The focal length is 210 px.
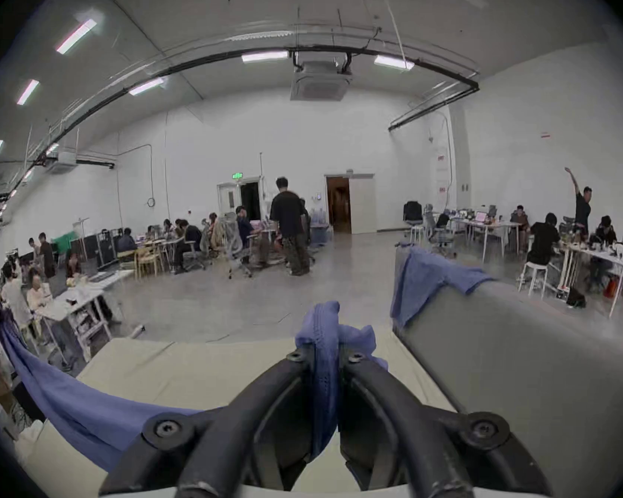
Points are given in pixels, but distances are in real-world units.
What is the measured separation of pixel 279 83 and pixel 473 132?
6.630 meters

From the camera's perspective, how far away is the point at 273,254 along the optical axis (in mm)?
4646

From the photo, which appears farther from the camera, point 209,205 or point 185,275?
point 209,205

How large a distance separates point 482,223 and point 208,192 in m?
7.703

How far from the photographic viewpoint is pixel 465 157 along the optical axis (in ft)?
18.146

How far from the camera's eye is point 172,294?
3.113 metres

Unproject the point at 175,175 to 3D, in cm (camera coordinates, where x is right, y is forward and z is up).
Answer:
(-468.4, 608.7, 253.2)

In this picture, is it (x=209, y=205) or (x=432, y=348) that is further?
(x=209, y=205)

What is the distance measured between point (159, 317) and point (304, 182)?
5.618 meters

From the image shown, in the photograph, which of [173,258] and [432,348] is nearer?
[432,348]

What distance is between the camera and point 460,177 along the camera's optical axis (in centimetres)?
571.7

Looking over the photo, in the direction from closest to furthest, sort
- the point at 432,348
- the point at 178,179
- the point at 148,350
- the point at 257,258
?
the point at 432,348 < the point at 148,350 < the point at 257,258 < the point at 178,179

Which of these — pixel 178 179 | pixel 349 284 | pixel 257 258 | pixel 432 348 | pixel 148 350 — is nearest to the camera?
pixel 432 348

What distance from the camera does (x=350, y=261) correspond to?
425.6 cm

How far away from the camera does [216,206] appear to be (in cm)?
652.3

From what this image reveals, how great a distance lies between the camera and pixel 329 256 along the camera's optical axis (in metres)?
4.745

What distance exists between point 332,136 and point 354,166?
4.114 ft

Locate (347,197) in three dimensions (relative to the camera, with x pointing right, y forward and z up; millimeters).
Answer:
(1237, 7118, 1784)

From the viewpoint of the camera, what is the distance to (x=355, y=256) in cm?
461.6

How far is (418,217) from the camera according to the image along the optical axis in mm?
6057

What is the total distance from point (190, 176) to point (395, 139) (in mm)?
7239

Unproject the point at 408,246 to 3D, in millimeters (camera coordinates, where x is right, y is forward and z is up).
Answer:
(474, 967, 16)

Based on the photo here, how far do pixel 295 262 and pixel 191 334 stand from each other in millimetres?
2057
